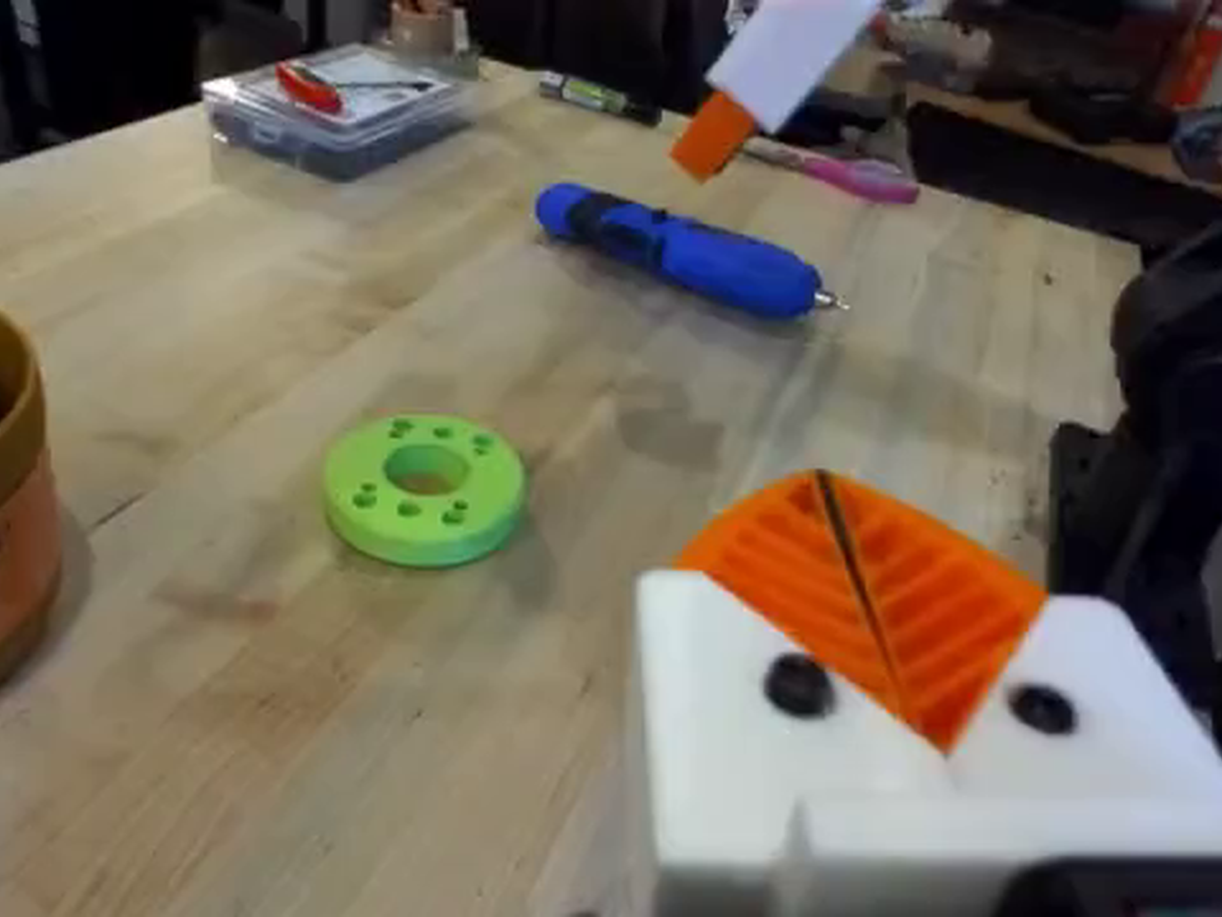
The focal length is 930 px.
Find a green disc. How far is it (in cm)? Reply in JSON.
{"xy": [423, 469], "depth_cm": 43.3}
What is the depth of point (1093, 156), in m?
1.716
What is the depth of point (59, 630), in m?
0.338
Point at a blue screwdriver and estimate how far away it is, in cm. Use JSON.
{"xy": [749, 276], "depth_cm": 59.0}
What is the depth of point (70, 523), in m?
0.381
